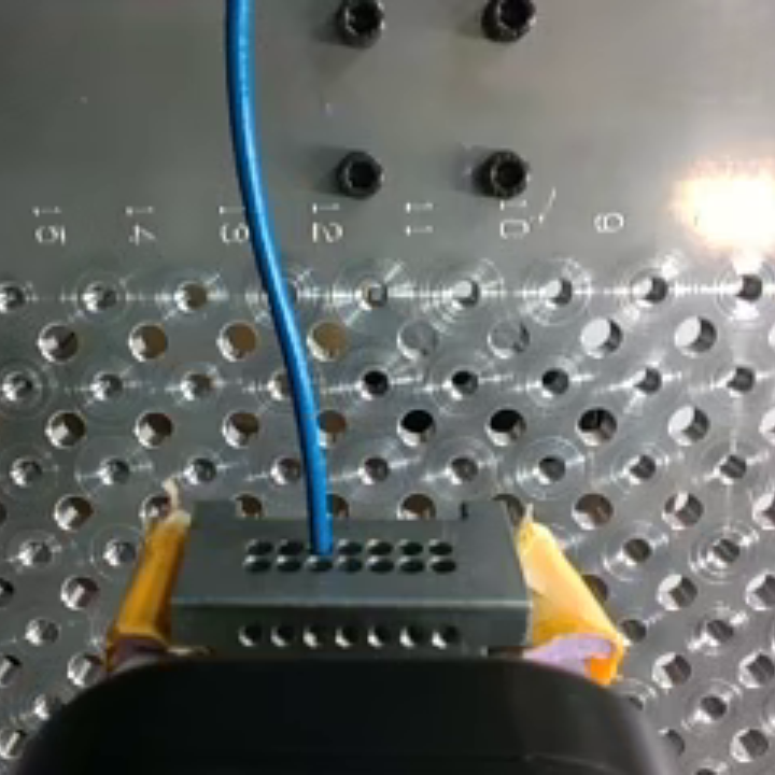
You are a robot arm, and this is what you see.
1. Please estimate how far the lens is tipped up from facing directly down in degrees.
13
